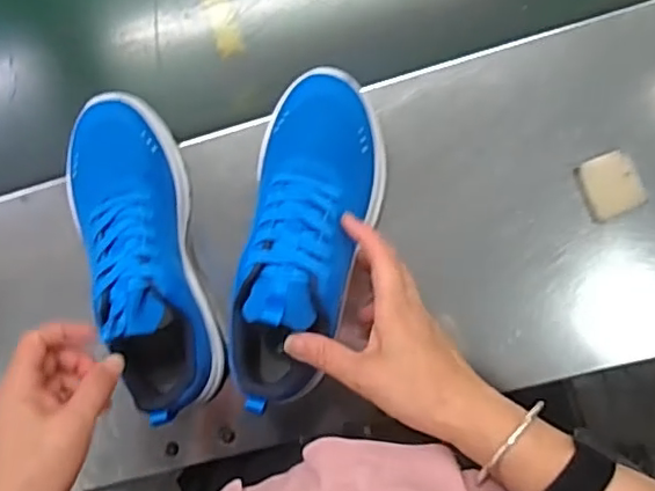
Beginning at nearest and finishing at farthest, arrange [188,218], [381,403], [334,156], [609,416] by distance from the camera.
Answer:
[381,403] < [334,156] < [188,218] < [609,416]

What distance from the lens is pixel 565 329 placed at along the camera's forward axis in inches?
22.46

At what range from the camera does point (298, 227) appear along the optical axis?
1.528ft

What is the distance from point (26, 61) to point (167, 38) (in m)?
0.13

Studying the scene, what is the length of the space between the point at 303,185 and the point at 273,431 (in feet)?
0.73

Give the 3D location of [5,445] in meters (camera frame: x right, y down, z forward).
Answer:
(-0.187, 0.116, 0.368)

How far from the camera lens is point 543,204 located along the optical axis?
0.56m

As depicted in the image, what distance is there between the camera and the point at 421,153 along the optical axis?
554mm

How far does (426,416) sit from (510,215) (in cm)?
21.4

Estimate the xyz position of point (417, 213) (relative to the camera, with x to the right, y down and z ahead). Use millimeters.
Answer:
(71, -25, 559)

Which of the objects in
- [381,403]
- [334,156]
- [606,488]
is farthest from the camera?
[334,156]

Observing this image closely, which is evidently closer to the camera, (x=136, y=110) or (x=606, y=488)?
(x=606, y=488)

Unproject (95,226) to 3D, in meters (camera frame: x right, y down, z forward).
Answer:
(-0.172, -0.014, 0.481)

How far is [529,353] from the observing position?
566mm

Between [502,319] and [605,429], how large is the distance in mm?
888

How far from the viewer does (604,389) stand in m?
1.31

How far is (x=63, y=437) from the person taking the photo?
367mm

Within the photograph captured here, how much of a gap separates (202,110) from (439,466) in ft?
1.13

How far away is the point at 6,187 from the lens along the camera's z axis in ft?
1.90

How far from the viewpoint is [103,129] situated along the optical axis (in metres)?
0.49

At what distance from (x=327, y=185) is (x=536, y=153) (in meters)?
0.18

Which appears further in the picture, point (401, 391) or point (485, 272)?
point (485, 272)
